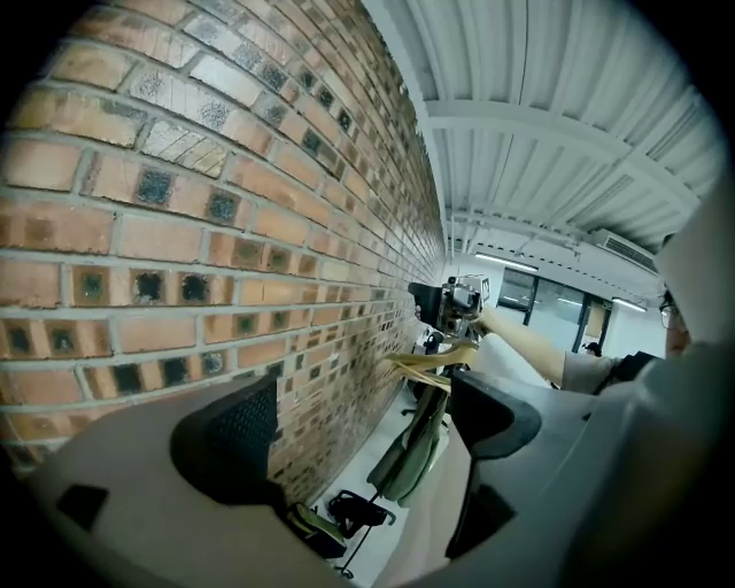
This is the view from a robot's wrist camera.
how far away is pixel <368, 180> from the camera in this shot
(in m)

Maybe 0.468 metres.

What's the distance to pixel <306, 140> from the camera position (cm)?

Somewhere near 26.1 centimetres.

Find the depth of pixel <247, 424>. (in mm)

About 65 millimetres.

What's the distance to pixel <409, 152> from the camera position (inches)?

It's about 26.2 inches away.

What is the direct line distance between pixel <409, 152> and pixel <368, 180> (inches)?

I'd say 16.6 inches.

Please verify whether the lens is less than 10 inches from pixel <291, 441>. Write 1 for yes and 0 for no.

0

